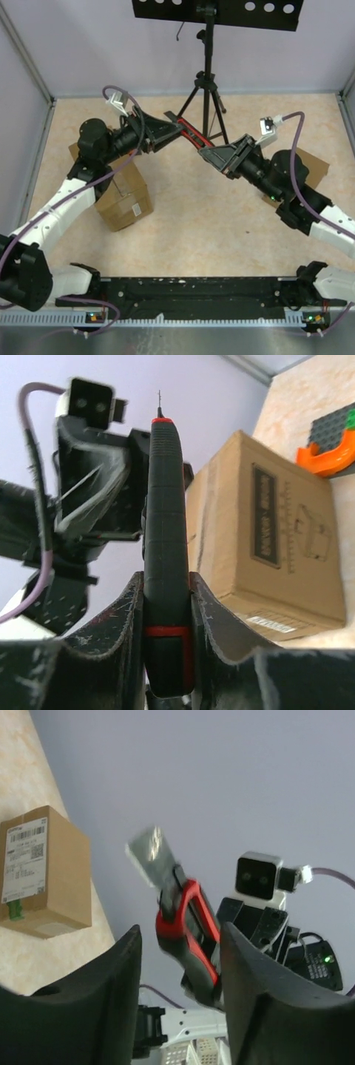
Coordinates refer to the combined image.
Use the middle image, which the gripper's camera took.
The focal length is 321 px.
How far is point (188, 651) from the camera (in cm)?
10.2
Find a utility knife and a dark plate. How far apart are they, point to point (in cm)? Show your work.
Utility knife: pixel (165, 496), depth ≈ 14.1 cm
Dark plate: pixel (332, 422), depth ≈ 54.3 cm
Difference across the image ≈ 32.0 cm
Depth difference = 54.3 - 14.1 = 40.2 cm
Distance = √(difference across the image² + depth difference²) = √(32.0² + 40.2²) = 51.4 cm
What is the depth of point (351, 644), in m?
0.398
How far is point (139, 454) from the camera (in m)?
0.256
